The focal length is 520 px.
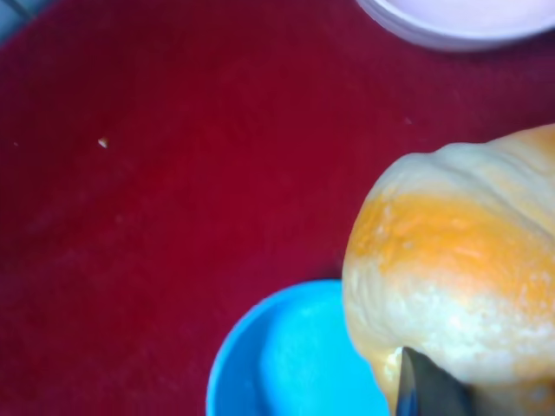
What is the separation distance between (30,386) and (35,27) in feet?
0.74

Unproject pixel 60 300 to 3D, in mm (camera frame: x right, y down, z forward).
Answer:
(-138, 54, 329)

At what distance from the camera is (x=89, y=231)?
1.091ft

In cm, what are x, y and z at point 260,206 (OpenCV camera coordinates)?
(-1.4, -0.4, 32.7)

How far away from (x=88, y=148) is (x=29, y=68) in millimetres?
64

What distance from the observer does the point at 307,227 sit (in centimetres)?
32.5

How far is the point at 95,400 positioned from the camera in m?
0.32

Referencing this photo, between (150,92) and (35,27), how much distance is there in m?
0.09

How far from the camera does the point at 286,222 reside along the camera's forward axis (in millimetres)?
326

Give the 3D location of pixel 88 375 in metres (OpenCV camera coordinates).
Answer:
(-0.119, 0.100, 0.325)

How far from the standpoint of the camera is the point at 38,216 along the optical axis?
1.094 feet

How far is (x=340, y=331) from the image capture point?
305 millimetres

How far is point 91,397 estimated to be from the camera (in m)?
0.32

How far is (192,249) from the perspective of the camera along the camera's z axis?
328mm

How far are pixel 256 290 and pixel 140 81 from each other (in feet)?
0.49

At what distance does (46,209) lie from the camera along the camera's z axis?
13.13 inches

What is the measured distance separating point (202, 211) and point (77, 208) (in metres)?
0.08

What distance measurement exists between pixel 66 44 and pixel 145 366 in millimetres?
208
